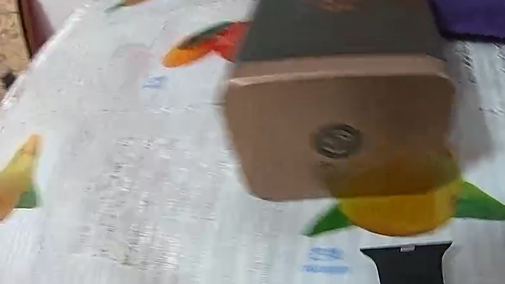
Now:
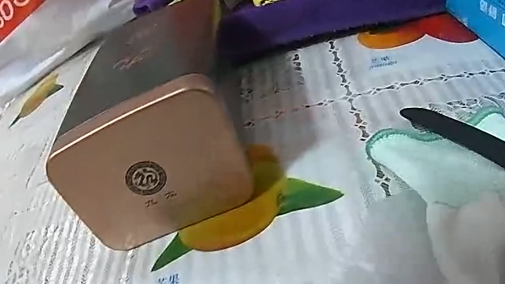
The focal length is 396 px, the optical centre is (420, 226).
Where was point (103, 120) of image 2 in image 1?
[312, 67]
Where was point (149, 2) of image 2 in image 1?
out of view
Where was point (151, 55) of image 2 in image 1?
[366, 9]
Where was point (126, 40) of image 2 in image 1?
out of view
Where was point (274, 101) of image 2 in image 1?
hidden
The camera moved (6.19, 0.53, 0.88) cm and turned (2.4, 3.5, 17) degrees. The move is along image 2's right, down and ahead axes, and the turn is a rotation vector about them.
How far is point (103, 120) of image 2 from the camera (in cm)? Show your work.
In image 1: (312, 67)
Lens distortion: too large to triangulate
Depth by eye ≈ 10.4 cm
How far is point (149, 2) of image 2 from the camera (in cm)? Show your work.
In image 1: out of view, so can't triangulate
Depth by eye ≈ 25.3 cm
